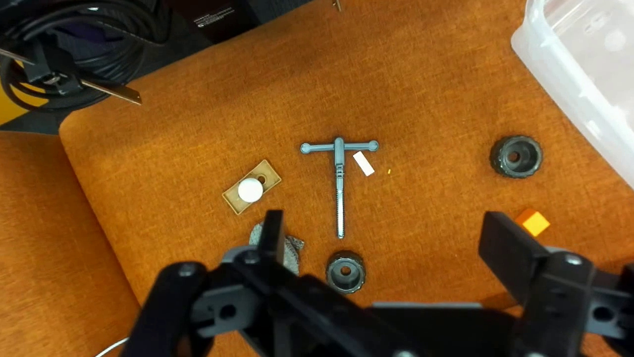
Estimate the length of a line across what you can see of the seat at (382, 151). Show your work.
True size: about 79.4 cm
Endpoints: (66, 153), (595, 151)
Size in the image = sqrt((595 - 66)^2 + (153 - 151)^2) = 529 px
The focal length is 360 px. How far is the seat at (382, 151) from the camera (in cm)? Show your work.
Distance from the camera = focal length * true size / size in the image = 360 * 79.4 / 529 = 54.0 cm
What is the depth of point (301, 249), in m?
0.553
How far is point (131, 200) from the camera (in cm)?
57.7
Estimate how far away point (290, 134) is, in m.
0.545
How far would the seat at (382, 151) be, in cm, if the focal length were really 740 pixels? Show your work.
Distance from the camera = focal length * true size / size in the image = 740 * 79.4 / 529 = 111.1 cm
